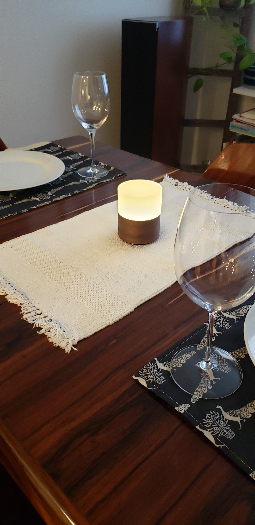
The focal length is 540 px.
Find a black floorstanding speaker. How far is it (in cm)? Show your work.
Location: (154, 86)
Edge pixels: (152, 158), (158, 17)
Size in the image = √((158 - 152)² + (158 - 17)²) = 141 px
Real size ≈ 58.4 cm
Depth = focal length · real size / size in the image = 540 · 58.4 / 141 = 223.7 cm
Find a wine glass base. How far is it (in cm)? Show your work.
Location: (203, 378)
Edge pixels: (170, 366), (241, 380)
Size in the image = √((241 - 170)² + (380 - 366)²) = 72 px
Real size ≈ 8.5 cm
Depth = focal length · real size / size in the image = 540 · 8.5 / 72 = 63.8 cm
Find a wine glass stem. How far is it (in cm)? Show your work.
Location: (208, 353)
Edge pixels: (205, 369), (212, 312)
Size in the image = √((212 - 205)² + (369 - 312)²) = 57 px
Real size ≈ 6.9 cm
Depth = focal length · real size / size in the image = 540 · 6.9 / 57 = 65.4 cm
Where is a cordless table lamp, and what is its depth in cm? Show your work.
Location: (139, 211)
Edge pixels: (138, 243), (140, 179)
Size in the image = √((140 - 138)² + (243 - 179)²) = 64 px
Real size ≈ 10.4 cm
Depth = focal length · real size / size in the image = 540 · 10.4 / 64 = 87.8 cm
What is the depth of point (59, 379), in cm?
65.2
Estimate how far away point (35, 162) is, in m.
1.176
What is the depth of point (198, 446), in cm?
58.4
